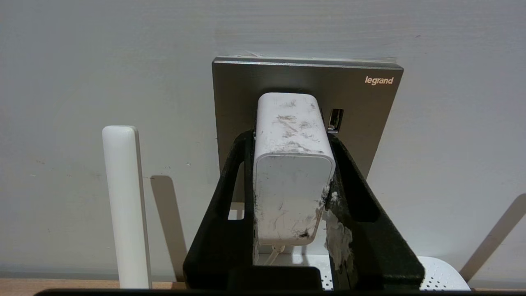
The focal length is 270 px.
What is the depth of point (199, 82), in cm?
13.4
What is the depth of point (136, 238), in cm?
12.1
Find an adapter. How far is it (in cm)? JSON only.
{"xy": [293, 164], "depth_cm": 9.5}
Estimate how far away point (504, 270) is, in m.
0.23
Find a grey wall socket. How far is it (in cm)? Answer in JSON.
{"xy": [361, 119], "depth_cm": 13.8}
